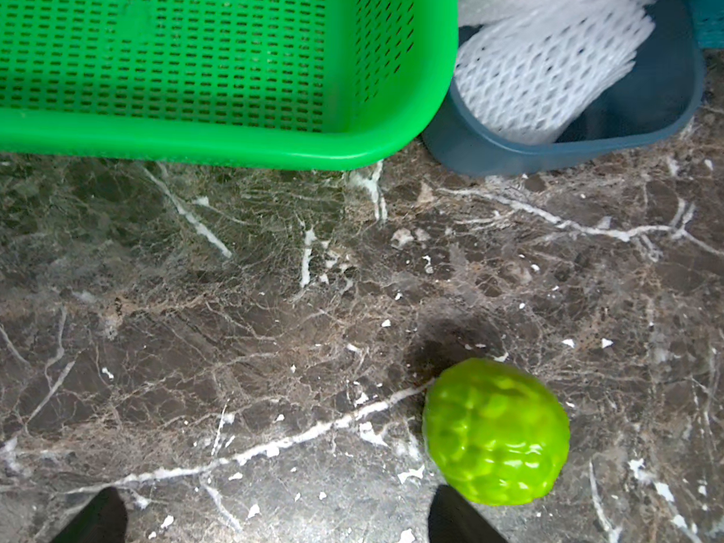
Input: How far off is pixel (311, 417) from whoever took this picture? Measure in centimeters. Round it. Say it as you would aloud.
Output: Twenty-six centimetres
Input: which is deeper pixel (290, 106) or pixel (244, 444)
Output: Pixel (290, 106)
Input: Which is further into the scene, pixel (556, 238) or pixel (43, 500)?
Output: Pixel (556, 238)
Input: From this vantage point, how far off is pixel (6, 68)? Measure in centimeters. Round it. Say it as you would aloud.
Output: Twenty-three centimetres
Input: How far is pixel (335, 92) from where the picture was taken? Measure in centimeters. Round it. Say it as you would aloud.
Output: Twenty-nine centimetres
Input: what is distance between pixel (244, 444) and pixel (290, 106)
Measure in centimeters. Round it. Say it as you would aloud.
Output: Twenty-two centimetres
